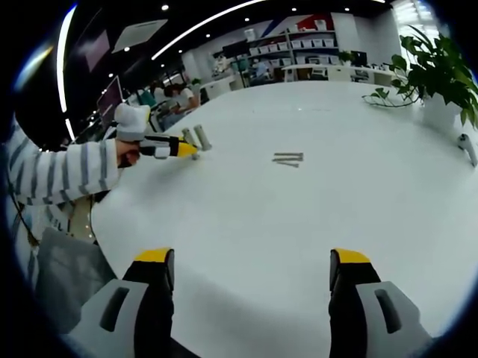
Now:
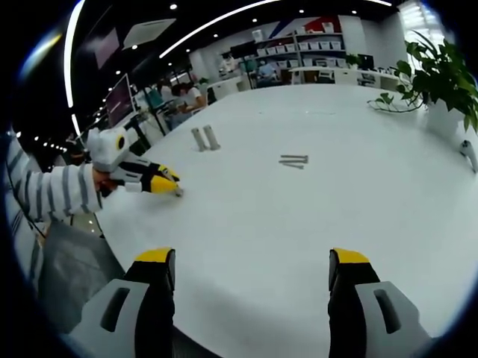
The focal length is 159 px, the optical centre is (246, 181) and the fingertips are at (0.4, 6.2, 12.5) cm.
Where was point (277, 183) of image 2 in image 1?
[271, 182]
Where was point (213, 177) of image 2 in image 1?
[206, 178]
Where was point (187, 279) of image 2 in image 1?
[186, 280]
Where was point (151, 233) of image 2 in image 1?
[147, 235]
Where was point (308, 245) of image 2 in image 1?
[306, 247]
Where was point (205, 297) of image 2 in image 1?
[204, 299]
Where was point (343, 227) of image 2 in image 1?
[342, 226]
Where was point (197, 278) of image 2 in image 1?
[196, 279]
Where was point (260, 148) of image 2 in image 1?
[253, 147]
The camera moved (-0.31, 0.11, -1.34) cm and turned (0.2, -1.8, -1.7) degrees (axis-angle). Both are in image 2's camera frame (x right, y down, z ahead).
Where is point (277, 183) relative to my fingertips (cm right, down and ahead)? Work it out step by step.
In image 1: (271, 182)
Lens distortion: small
Without the rotation = (271, 182) rotated by (-0.2, 1.8, 1.7) degrees = (276, 183)
Shift in x = 276 - 277 = -1 px, too small to triangulate
Depth ≈ 24.6 cm
Right of the camera = (x - centre x) · depth / focal length = (277 - 246) · 24.6 / 159 = 4.8 cm
Down from the camera = (y - centre y) · depth / focal length = (183 - 181) · 24.6 / 159 = 0.3 cm
From the fingertips = (right, down, depth) - fingertips = (4.8, 0.3, 24.6) - (0.4, 6.2, 12.5) = (4.4, -5.9, 12.1) cm
Would closing now pinch that exact spot? no
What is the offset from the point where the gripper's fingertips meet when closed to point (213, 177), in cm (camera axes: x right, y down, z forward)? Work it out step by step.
In image 1: (206, 178)
Lens distortion: small
Without the rotation = (206, 178) rotated by (-0.2, 1.8, 1.7) degrees = (211, 177)
Shift in x = 211 - 213 = -2 px, too small to triangulate
Depth ≈ 30.2 cm
Right of the camera = (x - centre x) · depth / focal length = (213 - 246) · 30.2 / 159 = -6.3 cm
Down from the camera = (y - centre y) · depth / focal length = (177 - 181) · 30.2 / 159 = -0.8 cm
From the fingertips = (right, down, depth) - fingertips = (-6.3, -0.8, 30.2) - (0.4, 6.2, 12.5) = (-6.7, -7.0, 17.7) cm
Would closing now pinch that exact spot? no
